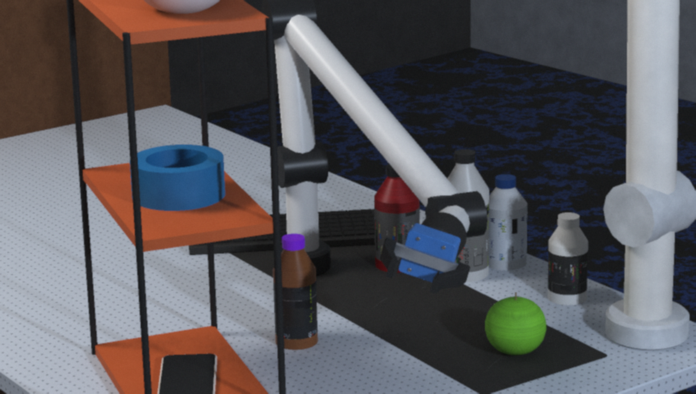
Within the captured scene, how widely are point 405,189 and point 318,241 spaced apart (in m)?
0.151

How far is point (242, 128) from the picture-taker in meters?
6.306

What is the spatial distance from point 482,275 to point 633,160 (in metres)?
0.383

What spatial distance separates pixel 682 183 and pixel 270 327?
591 millimetres

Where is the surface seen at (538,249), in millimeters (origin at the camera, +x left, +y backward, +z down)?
(-522, -5148, 146)

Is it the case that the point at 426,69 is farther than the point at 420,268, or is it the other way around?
the point at 426,69

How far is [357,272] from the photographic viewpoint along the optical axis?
2.757 meters

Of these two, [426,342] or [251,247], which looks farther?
[251,247]

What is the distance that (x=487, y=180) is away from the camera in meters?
5.723

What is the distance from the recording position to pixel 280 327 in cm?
224.3

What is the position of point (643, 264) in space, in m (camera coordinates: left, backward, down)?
(-0.387, -2.451, 0.089)

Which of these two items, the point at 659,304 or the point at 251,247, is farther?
the point at 251,247

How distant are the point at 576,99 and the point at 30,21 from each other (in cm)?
342.6

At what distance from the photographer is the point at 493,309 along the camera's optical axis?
2.448 m

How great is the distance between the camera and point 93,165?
3.275 meters

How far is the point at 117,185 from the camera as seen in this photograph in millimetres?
2346

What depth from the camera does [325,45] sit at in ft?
8.638
